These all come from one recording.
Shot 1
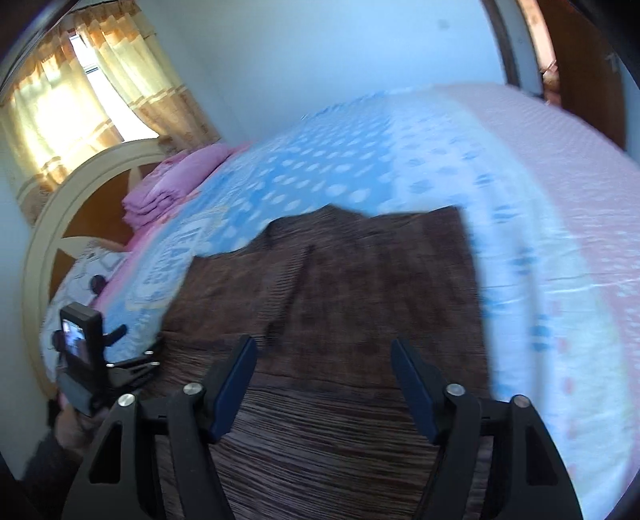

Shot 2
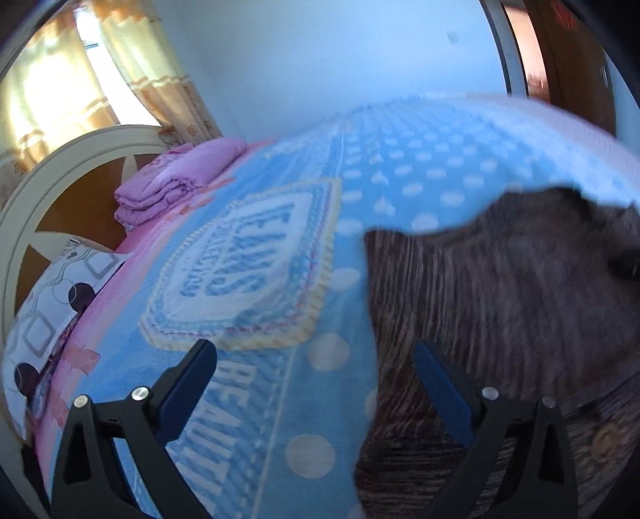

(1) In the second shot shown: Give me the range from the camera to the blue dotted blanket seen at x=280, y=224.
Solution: 32.6 centimeters
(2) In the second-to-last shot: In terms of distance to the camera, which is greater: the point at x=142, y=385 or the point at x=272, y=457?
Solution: The point at x=142, y=385
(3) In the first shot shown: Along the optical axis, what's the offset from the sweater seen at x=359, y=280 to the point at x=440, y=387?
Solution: -14.9 centimeters
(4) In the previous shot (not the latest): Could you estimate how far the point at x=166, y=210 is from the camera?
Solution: 90.9 centimeters
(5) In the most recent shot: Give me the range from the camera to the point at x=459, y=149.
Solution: 32.9 centimeters
